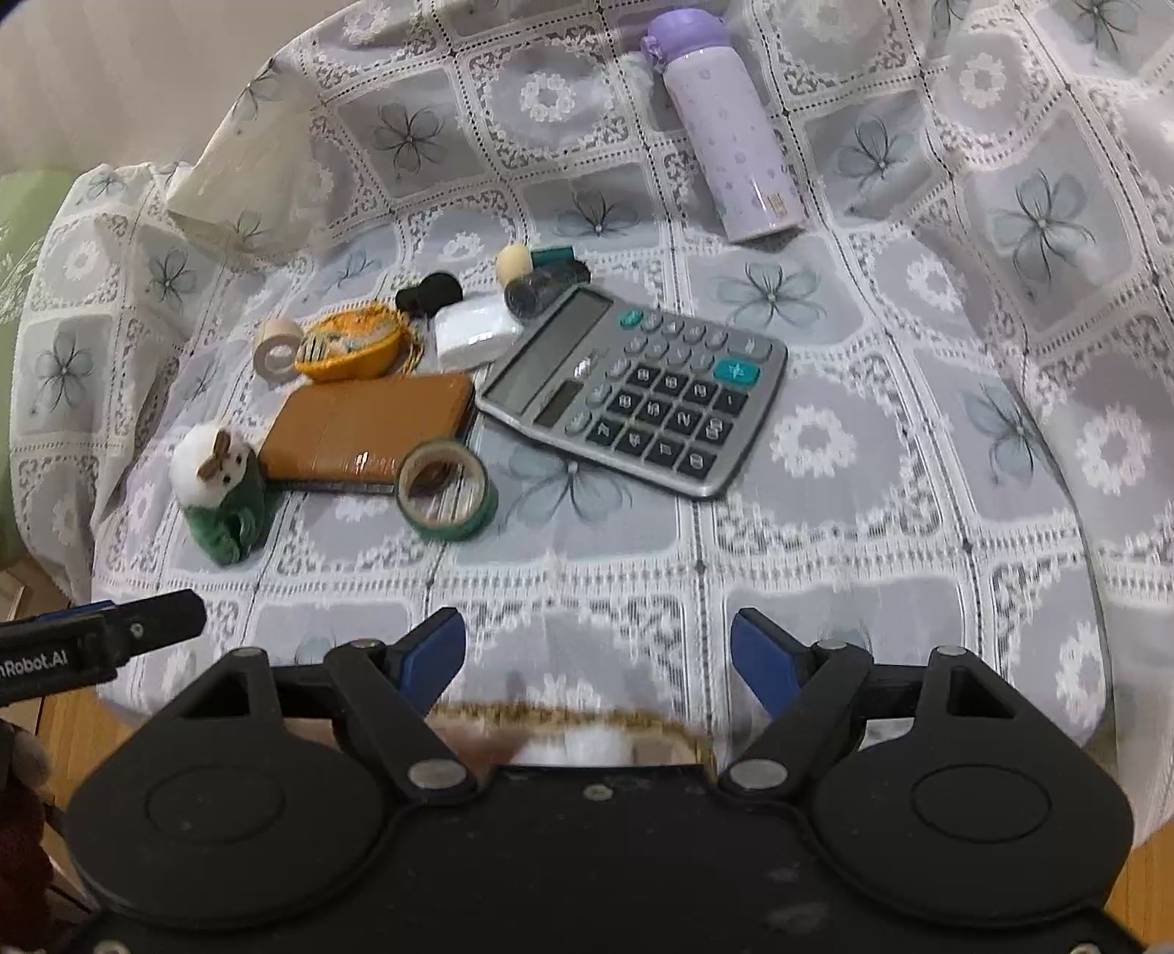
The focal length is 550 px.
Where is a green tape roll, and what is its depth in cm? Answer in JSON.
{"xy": [434, 452], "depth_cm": 26.4}
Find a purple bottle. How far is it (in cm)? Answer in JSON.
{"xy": [687, 44], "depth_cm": 29.3}
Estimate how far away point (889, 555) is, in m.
0.207
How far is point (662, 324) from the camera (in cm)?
31.3
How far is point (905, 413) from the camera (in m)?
0.242
